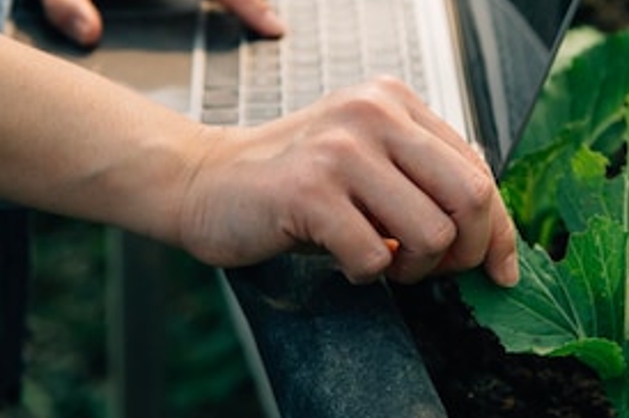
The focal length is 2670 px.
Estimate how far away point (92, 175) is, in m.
1.160
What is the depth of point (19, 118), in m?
1.152
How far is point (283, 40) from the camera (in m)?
1.438
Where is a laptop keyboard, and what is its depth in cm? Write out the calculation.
Location: (313, 44)
Edges: (203, 90), (412, 3)
Apparent size = sqrt((412 - 203)^2 + (90 - 3)^2) = 226 px
Real size ≈ 12.2 cm
Distance from the camera = focal length * real size / apparent size = 2670 * 12.2 / 226 = 144.1 cm
